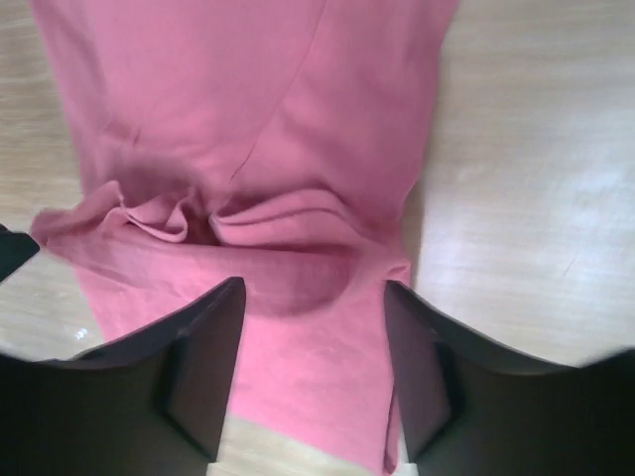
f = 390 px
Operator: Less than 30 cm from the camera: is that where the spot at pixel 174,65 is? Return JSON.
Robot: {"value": true}
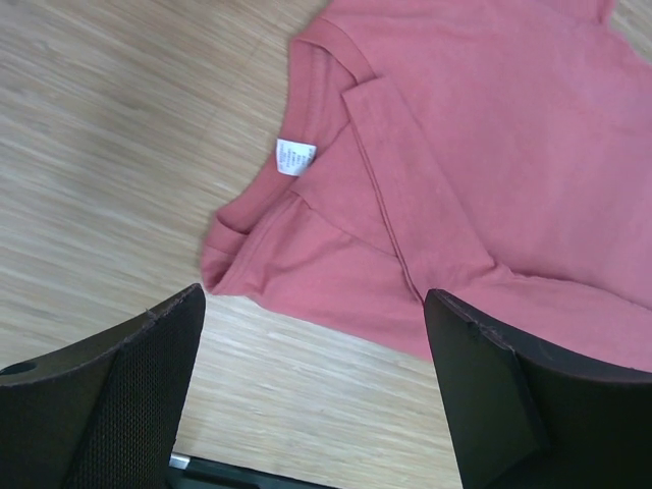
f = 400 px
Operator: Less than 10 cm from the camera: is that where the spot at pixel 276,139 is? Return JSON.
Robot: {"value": false}
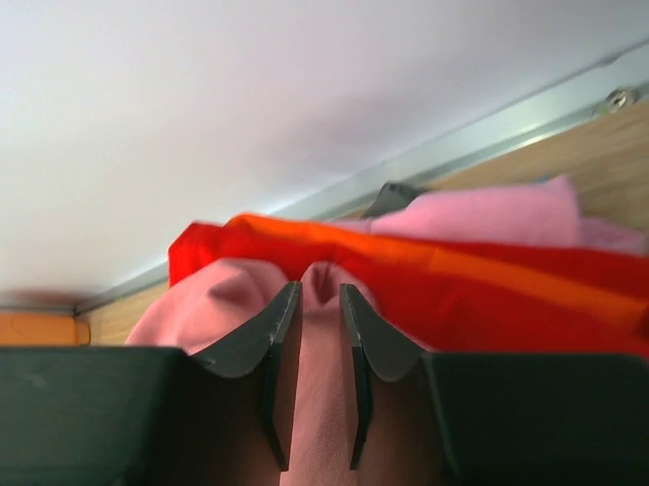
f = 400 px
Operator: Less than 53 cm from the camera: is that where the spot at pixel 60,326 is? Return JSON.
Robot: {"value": false}
